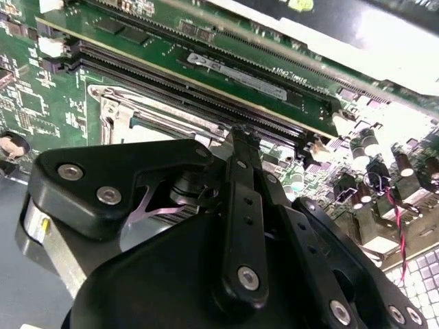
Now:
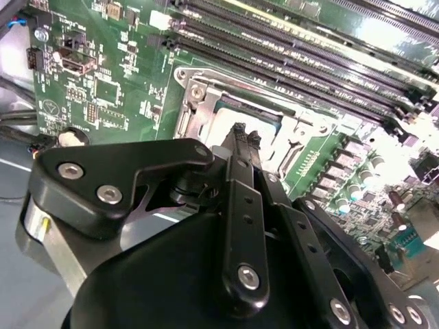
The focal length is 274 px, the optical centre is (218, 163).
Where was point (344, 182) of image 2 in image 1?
hidden
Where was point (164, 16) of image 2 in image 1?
[54, 43]
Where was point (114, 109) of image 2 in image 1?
[42, 118]
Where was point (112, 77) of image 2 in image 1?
[33, 89]
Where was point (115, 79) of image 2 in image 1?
[36, 92]
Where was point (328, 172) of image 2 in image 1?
hidden
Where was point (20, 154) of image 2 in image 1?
out of view
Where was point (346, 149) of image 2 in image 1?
hidden
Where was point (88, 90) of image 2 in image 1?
[15, 100]
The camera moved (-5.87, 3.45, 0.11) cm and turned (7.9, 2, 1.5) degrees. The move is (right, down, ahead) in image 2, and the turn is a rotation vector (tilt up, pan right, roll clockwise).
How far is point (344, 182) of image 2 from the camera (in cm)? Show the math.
Match in image 1: hidden, so can't triangulate
Depth ~ 19.3 cm
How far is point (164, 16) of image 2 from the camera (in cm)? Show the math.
Match in image 1: (54, 43)
Lens distortion: small
Without the rotation = (54, 43) rotated by (-7.9, -2, -1.5) degrees = (46, 88)
Parallax in x = 46 - 164 = -118 px
Pixels from centre = 46 - 218 = -172 px
Depth = (focal length * move right - pixels from centre * move ahead) / parallax = (274 * (-5.87) - (-172) * 0.11) / (-118) = (-1608.38 - (-18.92)) / (-118) = -1589.46 / (-118) = 13.5 cm
